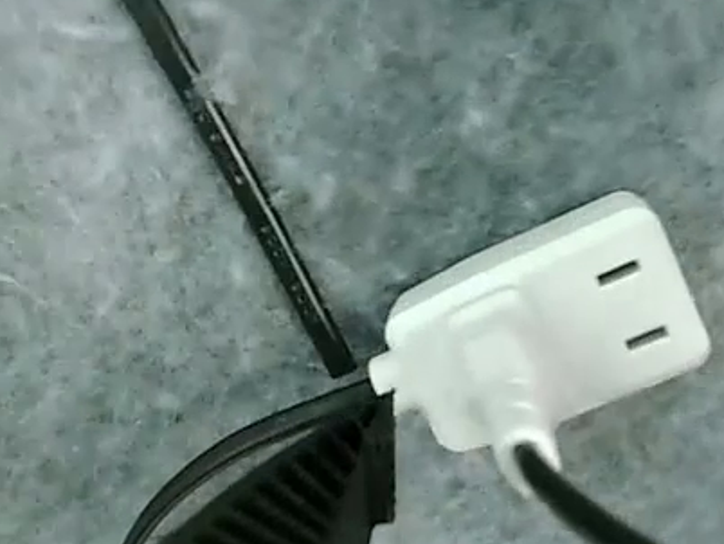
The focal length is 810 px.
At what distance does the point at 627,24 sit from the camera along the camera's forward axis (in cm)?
12.8

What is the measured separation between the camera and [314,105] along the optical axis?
0.139 meters

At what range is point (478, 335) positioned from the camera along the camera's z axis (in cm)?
12.7

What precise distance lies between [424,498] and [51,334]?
0.263 feet

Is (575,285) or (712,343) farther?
(712,343)

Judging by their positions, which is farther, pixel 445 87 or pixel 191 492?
pixel 191 492

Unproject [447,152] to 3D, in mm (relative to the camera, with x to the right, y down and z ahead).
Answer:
(15, -20, 139)

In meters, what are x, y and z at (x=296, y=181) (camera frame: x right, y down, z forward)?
(-0.011, -0.016, 0.144)

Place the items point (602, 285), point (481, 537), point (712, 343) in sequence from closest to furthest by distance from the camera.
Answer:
point (602, 285) → point (712, 343) → point (481, 537)

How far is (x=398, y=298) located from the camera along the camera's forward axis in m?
0.144

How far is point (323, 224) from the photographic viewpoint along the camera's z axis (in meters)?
0.146

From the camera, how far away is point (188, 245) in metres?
0.151

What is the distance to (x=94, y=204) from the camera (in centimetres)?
15.1

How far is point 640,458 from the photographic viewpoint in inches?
6.19

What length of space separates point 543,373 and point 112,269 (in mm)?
81

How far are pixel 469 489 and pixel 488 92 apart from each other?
8.0 cm

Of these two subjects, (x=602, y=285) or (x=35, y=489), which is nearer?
(x=602, y=285)

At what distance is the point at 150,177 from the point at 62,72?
0.022 metres

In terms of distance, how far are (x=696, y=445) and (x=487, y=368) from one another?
0.057 meters

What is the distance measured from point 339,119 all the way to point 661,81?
0.175 feet

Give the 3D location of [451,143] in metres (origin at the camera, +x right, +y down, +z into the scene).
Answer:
(0.015, -0.022, 0.138)

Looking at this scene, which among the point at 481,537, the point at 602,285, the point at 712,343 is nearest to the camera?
the point at 602,285

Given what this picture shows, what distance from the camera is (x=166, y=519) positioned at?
17.5cm
